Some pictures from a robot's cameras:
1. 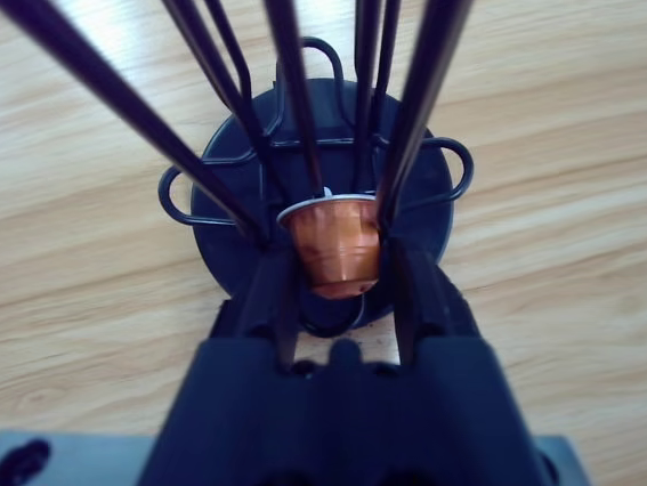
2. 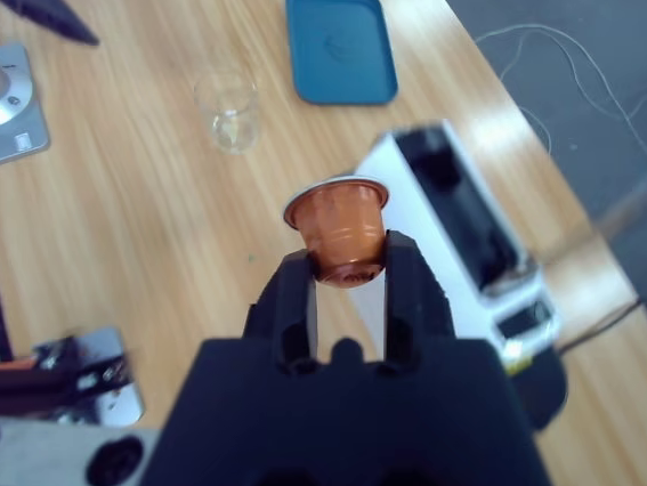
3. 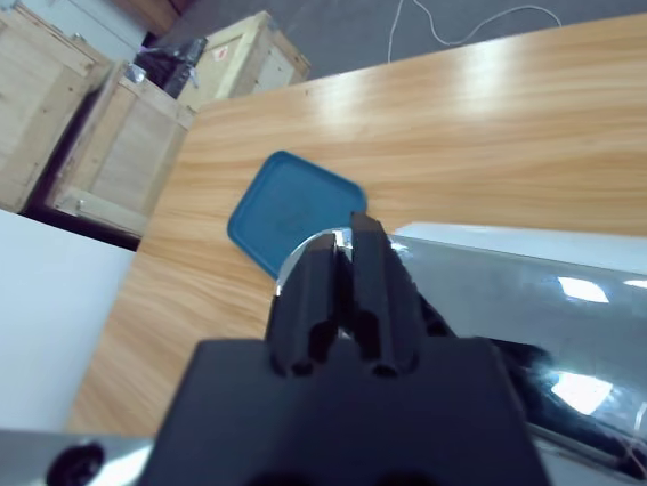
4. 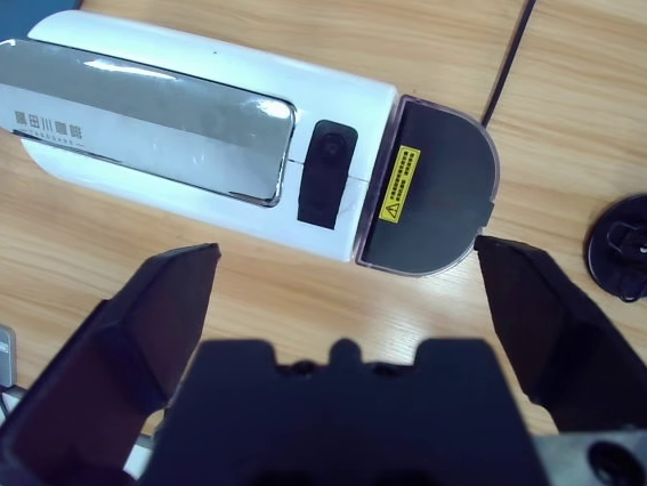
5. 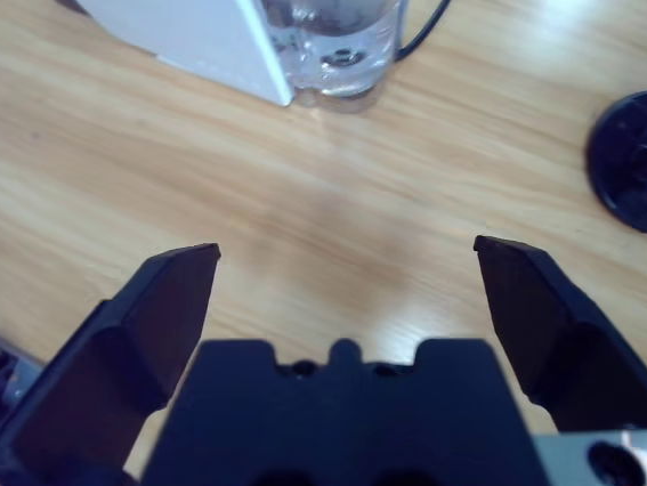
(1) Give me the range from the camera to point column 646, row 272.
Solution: 23.0 centimeters
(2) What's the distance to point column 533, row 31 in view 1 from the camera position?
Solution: 16.0 centimeters
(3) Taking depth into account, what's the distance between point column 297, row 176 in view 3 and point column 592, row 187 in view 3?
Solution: 34.7 centimeters
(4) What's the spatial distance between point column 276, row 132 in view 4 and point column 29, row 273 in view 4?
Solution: 50.0 centimeters
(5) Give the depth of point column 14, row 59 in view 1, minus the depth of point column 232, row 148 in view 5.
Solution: -10.5 centimeters
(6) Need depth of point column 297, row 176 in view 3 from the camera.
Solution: 49.2 centimeters
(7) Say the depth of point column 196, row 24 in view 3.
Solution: 290.6 centimeters
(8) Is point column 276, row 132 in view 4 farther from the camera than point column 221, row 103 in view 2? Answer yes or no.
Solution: no
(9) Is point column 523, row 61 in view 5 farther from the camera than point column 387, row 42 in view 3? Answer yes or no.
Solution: no
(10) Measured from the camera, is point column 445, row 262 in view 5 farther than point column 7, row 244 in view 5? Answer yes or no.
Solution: no
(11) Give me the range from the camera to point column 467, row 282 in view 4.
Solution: 37.1 centimeters
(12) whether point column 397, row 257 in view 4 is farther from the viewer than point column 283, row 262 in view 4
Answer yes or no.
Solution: no
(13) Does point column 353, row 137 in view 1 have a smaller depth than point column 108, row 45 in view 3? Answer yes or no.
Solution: yes
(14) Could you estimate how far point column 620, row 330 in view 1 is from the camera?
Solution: 13.0 centimeters
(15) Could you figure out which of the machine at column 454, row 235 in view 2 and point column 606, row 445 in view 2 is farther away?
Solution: point column 606, row 445 in view 2
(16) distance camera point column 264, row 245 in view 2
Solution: 45.8 centimeters
